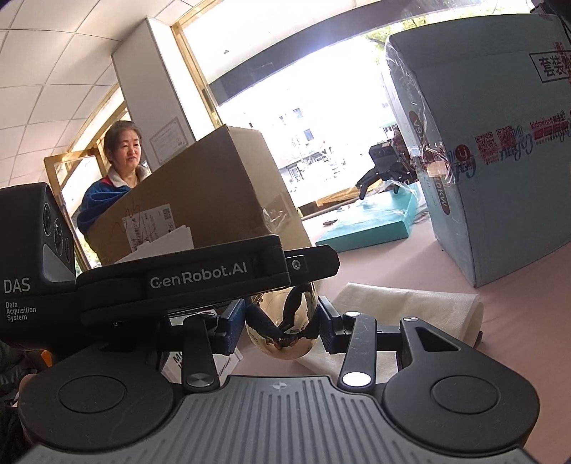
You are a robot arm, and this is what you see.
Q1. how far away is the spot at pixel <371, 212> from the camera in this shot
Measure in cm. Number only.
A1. 59.2

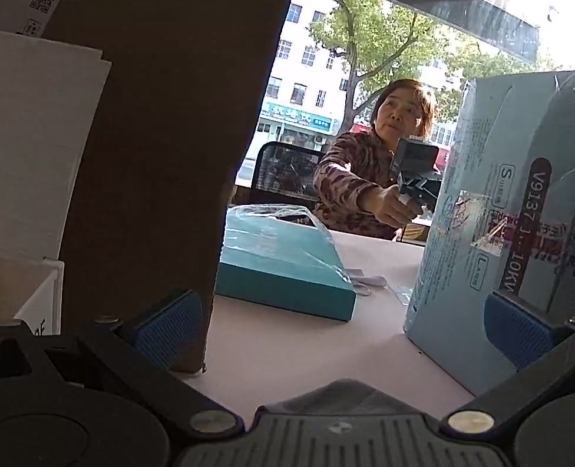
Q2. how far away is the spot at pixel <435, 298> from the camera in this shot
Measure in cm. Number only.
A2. 39.9

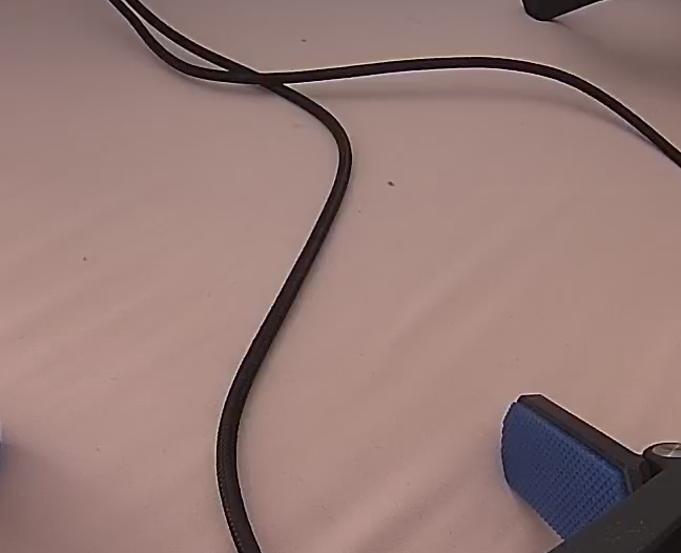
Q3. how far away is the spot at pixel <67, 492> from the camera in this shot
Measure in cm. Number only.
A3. 13.8

